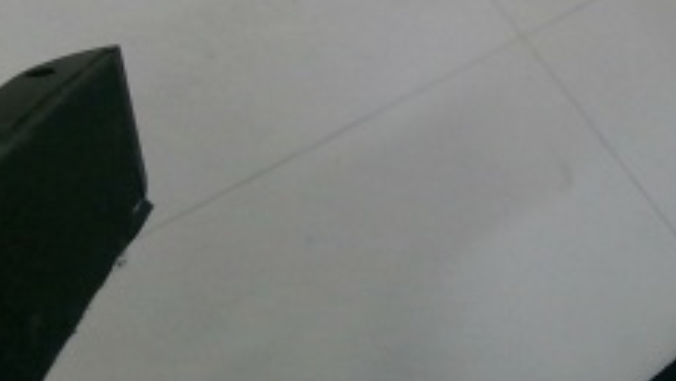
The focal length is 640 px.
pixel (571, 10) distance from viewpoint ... 0.21 meters
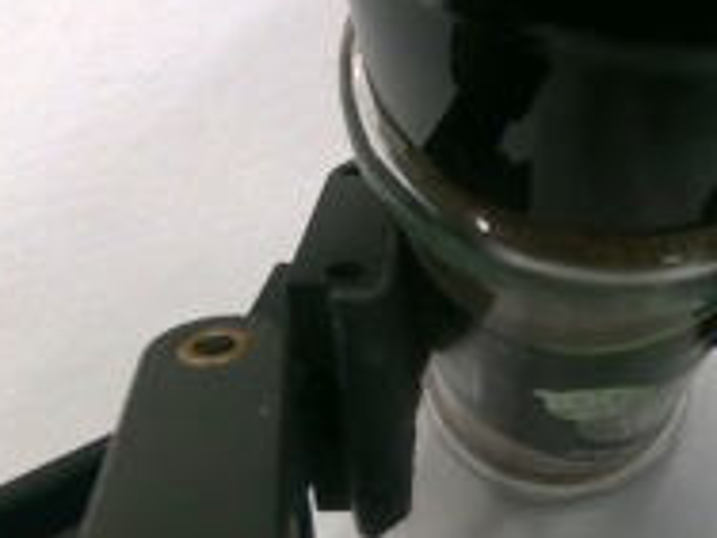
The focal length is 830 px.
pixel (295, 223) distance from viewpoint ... 0.15 meters
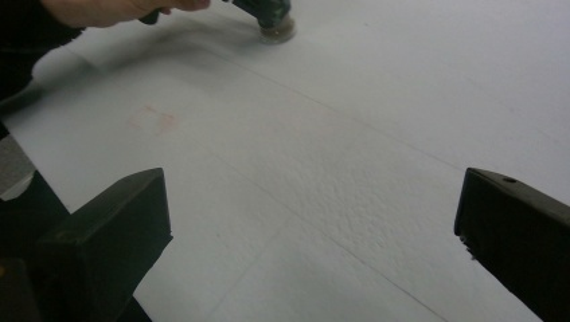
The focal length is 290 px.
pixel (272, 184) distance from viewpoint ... 0.22 meters
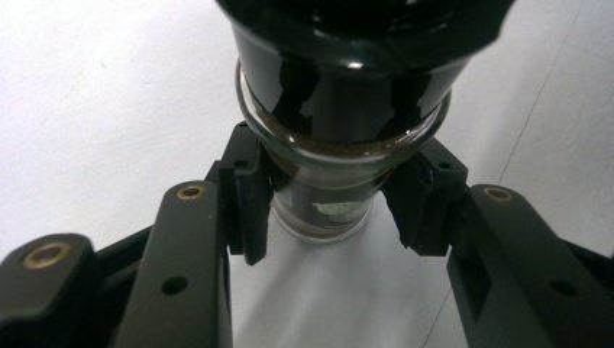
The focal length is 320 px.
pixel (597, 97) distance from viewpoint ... 0.15 meters
